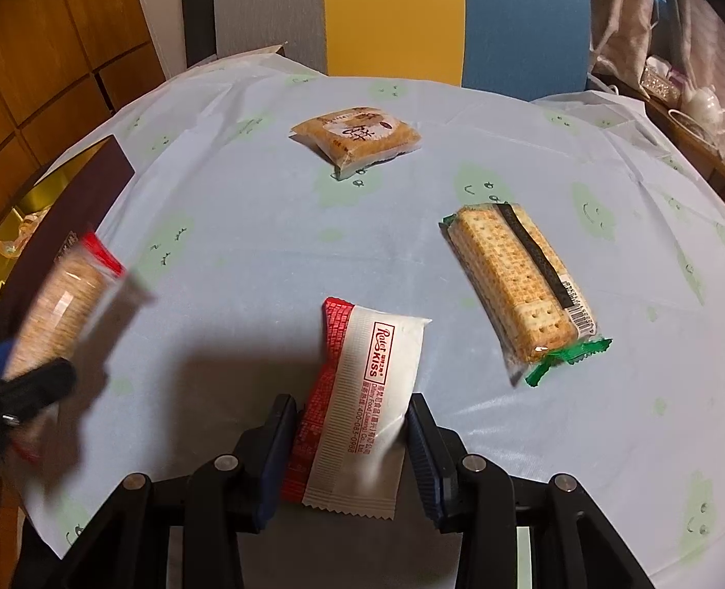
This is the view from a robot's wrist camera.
### Give a pixel on a red-and-white wafer packet, and its distance along the optical axis in millimeters.
column 366, row 403, 107 millimeters

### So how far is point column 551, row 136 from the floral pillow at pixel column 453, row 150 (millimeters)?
I don't see a floral pillow.

### Do you think point column 390, row 412 or point column 569, row 208 is closer to the camera?
point column 390, row 412

### Check: the box nearer than 400 millimeters to camera? (yes/no)
yes

